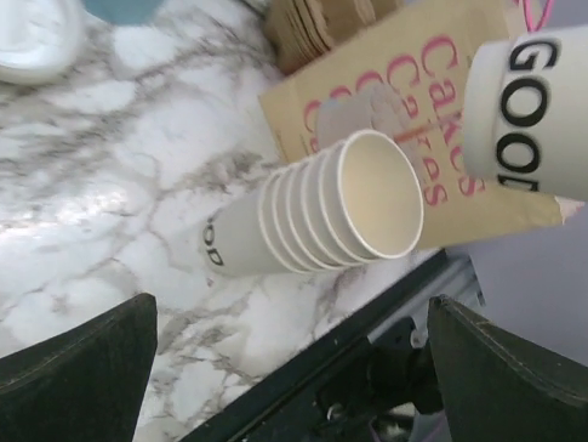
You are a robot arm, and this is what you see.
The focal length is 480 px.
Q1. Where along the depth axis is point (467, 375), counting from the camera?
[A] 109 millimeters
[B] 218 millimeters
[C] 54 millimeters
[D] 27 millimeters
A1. A

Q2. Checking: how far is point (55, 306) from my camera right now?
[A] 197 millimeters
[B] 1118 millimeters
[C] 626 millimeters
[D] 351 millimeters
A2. D

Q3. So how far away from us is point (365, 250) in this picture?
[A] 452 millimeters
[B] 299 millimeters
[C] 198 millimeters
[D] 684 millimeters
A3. B

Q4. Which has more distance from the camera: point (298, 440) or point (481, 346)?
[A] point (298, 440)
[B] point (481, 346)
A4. A

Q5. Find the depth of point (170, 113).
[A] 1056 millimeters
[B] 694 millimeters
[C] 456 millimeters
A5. C

